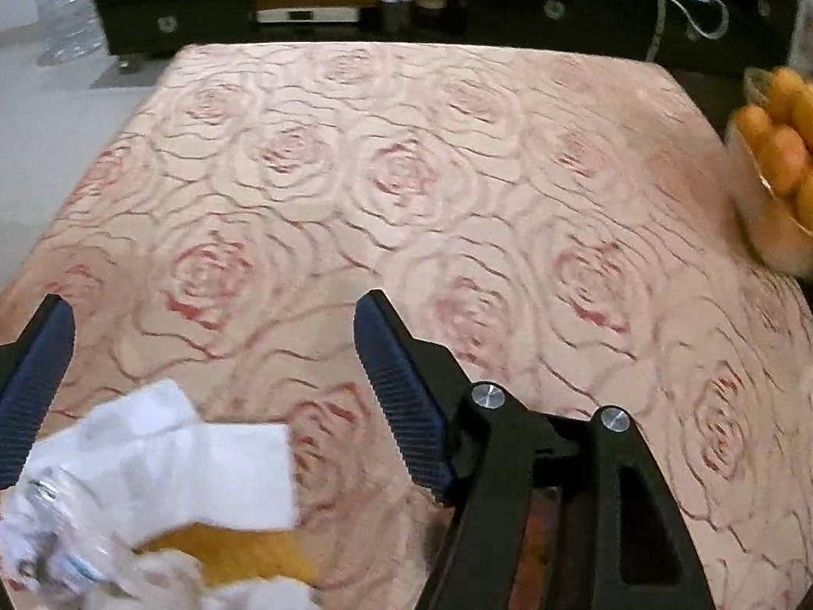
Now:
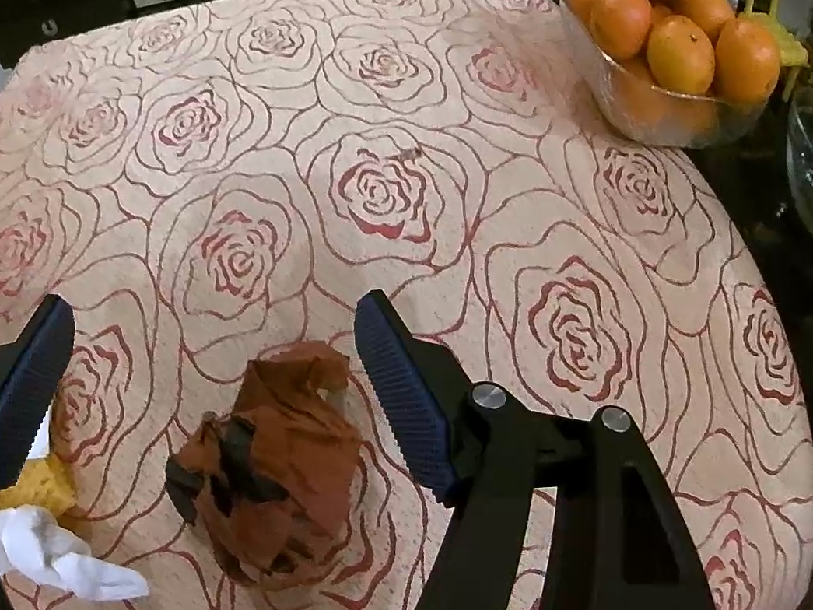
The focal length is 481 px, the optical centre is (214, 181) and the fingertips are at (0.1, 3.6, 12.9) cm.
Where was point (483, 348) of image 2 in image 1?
[663, 430]
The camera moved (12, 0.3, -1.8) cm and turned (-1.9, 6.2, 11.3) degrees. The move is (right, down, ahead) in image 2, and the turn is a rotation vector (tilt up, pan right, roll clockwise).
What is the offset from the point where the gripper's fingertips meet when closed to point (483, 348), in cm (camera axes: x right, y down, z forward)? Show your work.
In image 1: (663, 430)
Lens distortion: too large to triangulate
Depth ~ 18.9 cm
Right of the camera ~ 12.6 cm
Down from the camera ~ 7.8 cm
From the fingertips = (right, down, depth) - fingertips = (12.6, 7.8, 18.9) - (0.1, 3.6, 12.9) = (12.5, 4.2, 6.0) cm
Would the fingertips close on that exact spot? no
